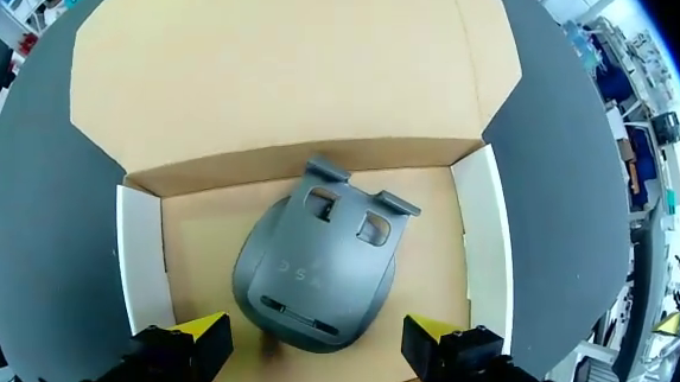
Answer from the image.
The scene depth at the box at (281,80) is 8.8 cm.
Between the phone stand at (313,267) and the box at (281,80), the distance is 8.3 cm.
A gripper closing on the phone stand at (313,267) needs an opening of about 7.9 cm.
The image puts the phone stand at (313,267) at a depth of 11.5 cm.
